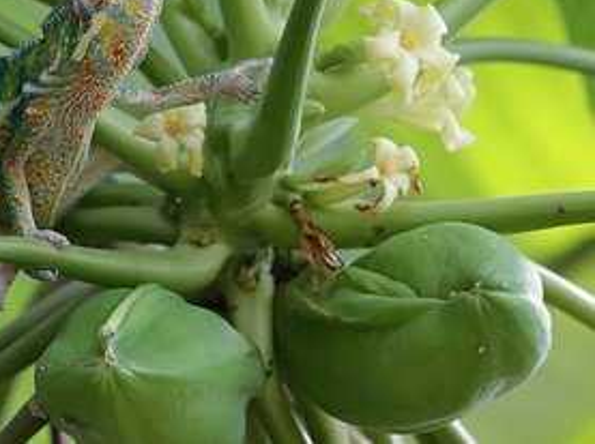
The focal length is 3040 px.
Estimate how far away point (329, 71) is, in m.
1.21
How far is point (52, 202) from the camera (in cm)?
121.9
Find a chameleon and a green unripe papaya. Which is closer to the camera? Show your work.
Chameleon: pixel (65, 104), depth: about 120.1 cm
Green unripe papaya: pixel (415, 329), depth: about 107.8 cm
Compare the depths: 107.8 < 120.1
Closer: green unripe papaya
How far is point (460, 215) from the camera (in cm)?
113.0
